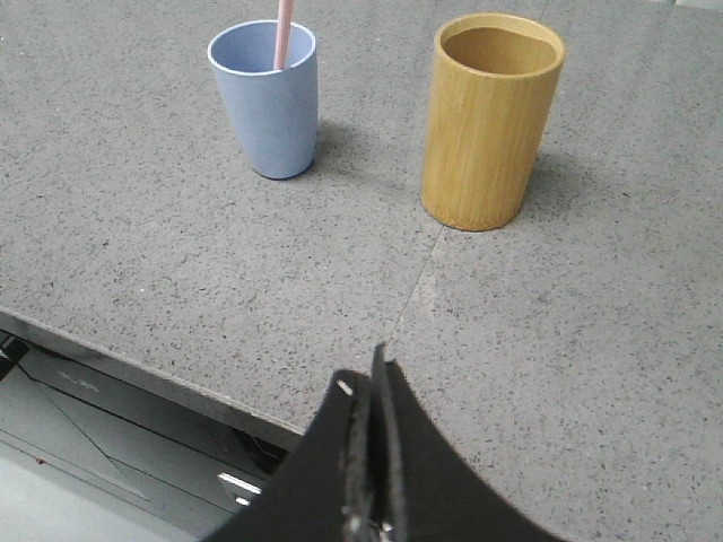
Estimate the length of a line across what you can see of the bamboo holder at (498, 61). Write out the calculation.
Real size ~ 7.6 cm
Edges: (429, 105), (540, 137)
Size in pixels = sqrt((540 - 429)**2 + (137 - 105)**2) = 116 px
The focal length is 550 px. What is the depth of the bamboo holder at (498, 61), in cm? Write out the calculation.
Distance = focal length * real size / size in pixels = 550 * 7.6 / 116 = 36.0 cm
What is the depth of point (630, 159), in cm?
47.6
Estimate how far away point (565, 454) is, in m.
0.312
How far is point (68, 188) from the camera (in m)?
0.470
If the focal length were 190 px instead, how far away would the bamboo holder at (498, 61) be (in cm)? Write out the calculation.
Distance = focal length * real size / size in pixels = 190 * 7.6 / 116 = 12.4 cm
